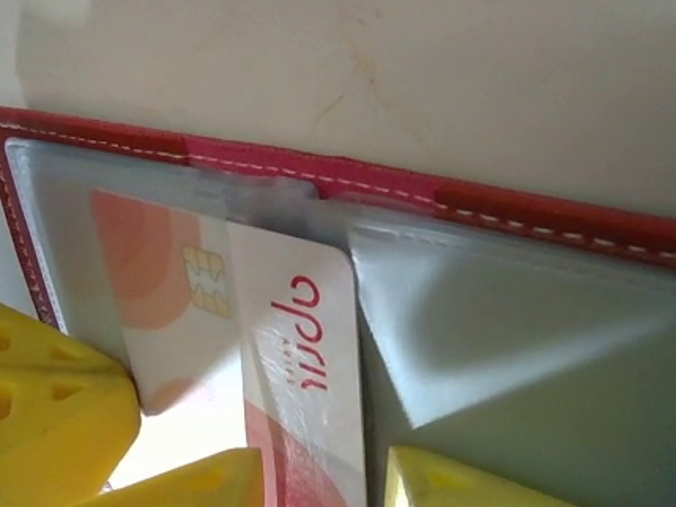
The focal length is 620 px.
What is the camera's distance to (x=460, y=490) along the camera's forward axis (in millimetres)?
76

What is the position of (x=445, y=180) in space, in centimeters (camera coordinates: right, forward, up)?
(1.2, 7.3, 0.9)

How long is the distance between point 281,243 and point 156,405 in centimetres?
5.5

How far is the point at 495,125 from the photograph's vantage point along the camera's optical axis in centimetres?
6.7

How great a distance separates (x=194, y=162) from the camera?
0.095 metres

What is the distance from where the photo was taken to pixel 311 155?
0.083 m

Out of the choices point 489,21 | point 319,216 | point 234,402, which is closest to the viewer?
point 489,21

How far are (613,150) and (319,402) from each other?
56mm

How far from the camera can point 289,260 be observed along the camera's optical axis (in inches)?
3.47

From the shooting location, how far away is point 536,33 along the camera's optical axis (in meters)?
0.061

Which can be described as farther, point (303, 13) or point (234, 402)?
point (234, 402)

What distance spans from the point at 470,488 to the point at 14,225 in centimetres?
10.6

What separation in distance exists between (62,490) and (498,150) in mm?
93

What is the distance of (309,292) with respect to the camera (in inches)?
3.47

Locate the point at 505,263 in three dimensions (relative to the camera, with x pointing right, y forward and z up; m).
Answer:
(0.019, 0.073, -0.001)

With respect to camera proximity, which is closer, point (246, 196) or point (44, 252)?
point (246, 196)

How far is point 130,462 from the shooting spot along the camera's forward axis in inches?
5.50

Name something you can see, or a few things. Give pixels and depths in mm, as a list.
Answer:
- credit card (289, 336): 93 mm
